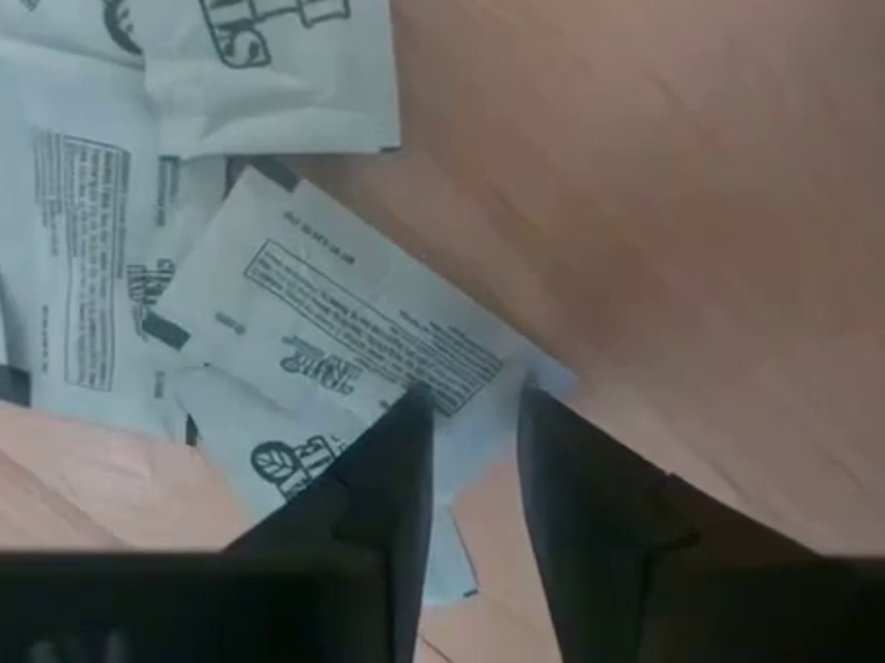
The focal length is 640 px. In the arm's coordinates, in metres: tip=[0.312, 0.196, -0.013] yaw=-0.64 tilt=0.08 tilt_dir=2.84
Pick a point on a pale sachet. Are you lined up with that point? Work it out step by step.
Pale sachet: pixel (264, 32)
Where the gripper would land: (481, 421)
Offset right in the image: about -0.033 m
Offset up in the image: about 0.061 m
Image right, in the arm's axes = (cos(yaw), sin(yaw)) = (cos(-0.64), sin(-0.64)) = (0.802, -0.597)
Image up, in the arm's axes = (-sin(yaw), cos(yaw)) = (0.597, 0.802)
Move = offset right * image right + offset up * image up = -0.033 * (0.802, -0.597) + 0.061 * (0.597, 0.802) = (0.010, 0.069) m
Target = tip + move = (0.312, 0.196) + (0.010, 0.069) = (0.322, 0.265) m
Length of the move = sqrt(0.010^2 + 0.069^2) = 0.070 m
Lined up (within 0.02 m)? 0.070 >= 0.02, so no
